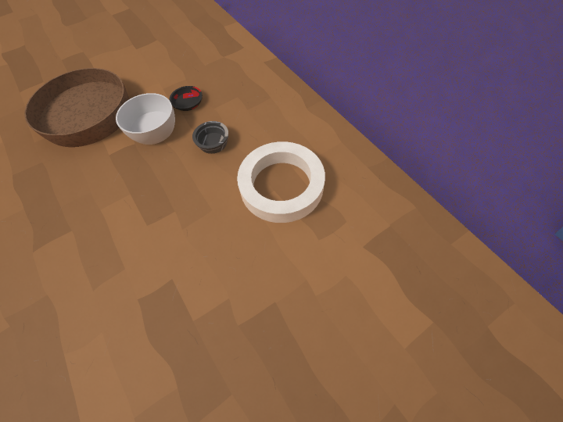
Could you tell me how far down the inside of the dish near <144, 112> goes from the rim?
Approximately 0.028 m.
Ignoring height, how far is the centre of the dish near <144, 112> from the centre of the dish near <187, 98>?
Approximately 0.072 m.
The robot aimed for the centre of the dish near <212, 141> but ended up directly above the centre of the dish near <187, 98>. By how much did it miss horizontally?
Approximately 0.102 m.
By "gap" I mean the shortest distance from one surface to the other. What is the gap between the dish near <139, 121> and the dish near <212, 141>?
Approximately 0.036 m.
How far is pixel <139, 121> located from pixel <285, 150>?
Approximately 0.239 m.
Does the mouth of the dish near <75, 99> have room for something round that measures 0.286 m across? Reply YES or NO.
NO.
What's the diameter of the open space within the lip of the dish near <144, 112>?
Approximately 0.076 m.
